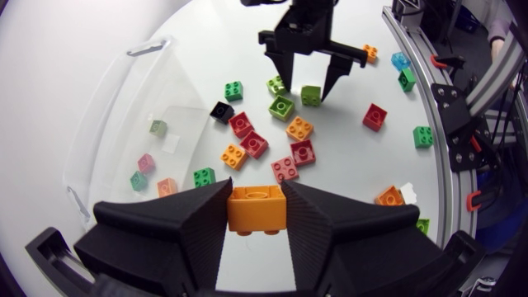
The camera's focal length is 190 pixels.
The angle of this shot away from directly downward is 24°.
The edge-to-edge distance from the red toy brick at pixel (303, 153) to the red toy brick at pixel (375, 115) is 92 millimetres.
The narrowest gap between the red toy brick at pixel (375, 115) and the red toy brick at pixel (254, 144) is 155 millimetres.
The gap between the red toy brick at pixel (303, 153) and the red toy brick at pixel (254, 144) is 37 millimetres.
